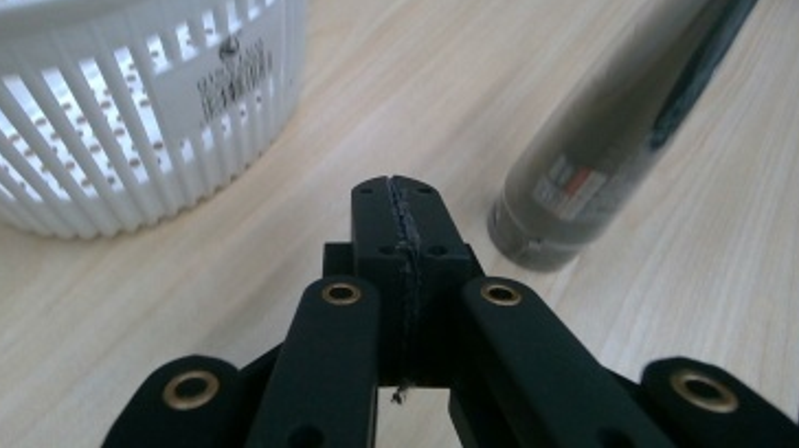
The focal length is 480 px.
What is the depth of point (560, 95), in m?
0.240
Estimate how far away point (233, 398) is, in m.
0.055
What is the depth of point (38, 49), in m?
0.103
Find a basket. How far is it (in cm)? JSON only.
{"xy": [93, 62], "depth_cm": 11.4}
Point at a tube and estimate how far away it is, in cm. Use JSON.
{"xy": [598, 141], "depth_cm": 12.6}
